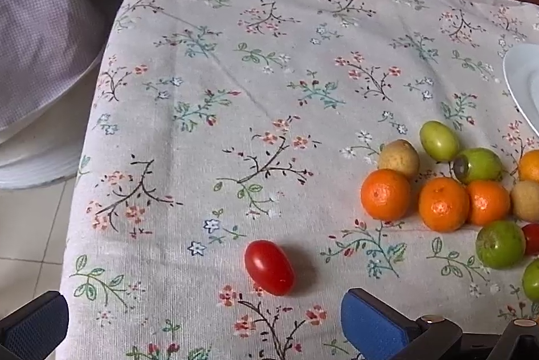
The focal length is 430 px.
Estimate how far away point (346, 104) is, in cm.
29.3
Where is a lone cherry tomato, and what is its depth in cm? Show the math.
Location: (269, 267)
Opposite edges: (252, 242), (287, 294)
Span in the image = √((287 − 252)² + (294 − 242)²) = 63 px
Real span ≈ 3.1 cm
Distance from the camera = focal length × real span ÷ span in the image = 430 × 3.1 ÷ 63 = 21.2 cm
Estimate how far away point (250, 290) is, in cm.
21.3
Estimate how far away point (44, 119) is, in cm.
58.3
